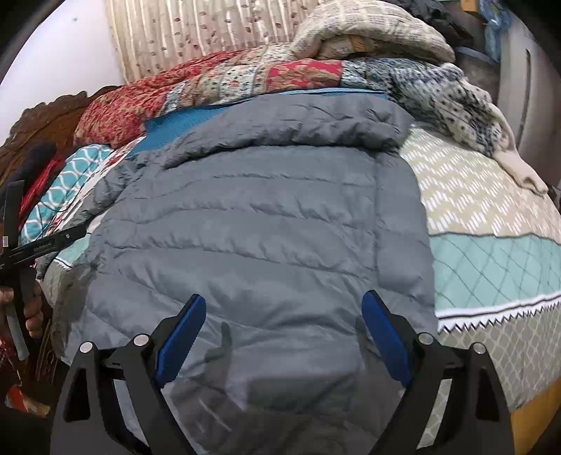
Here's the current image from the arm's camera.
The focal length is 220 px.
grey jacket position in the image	x=252, y=217
